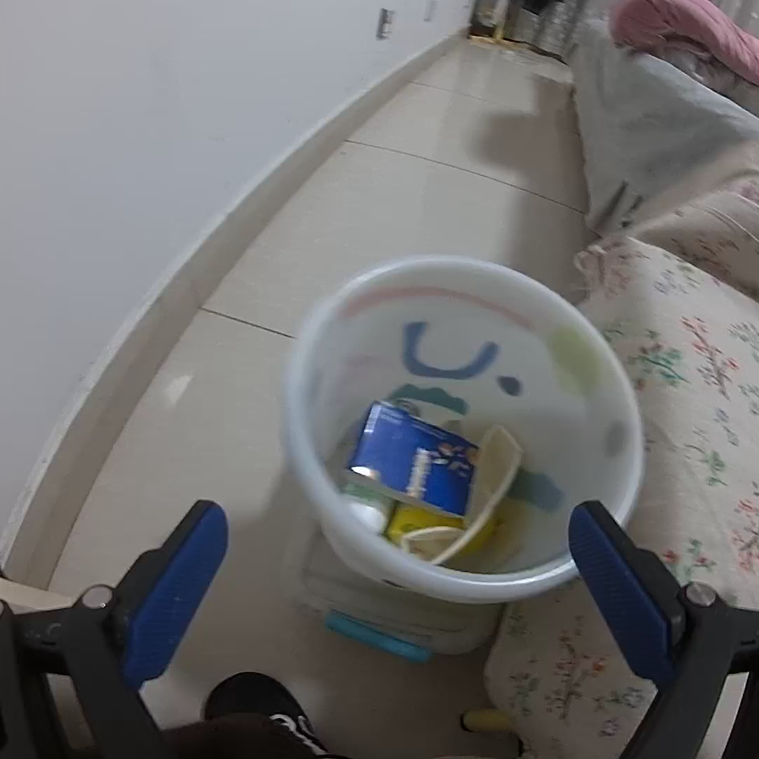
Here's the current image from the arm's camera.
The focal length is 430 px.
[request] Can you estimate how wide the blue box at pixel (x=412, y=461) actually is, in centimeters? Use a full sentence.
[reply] For the blue box at pixel (x=412, y=461), the width is 6 centimeters.
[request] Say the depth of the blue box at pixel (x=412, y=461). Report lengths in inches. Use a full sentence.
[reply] Measured from the camera, the blue box at pixel (x=412, y=461) is 12 inches away.
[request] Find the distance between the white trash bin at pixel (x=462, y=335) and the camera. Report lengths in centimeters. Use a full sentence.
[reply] In camera coordinates, the white trash bin at pixel (x=462, y=335) has a depth of 29 centimeters.
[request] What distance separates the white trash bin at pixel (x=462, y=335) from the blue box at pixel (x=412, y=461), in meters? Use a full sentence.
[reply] The 3D distance between the white trash bin at pixel (x=462, y=335) and the blue box at pixel (x=412, y=461) comes to 0.09 meters.
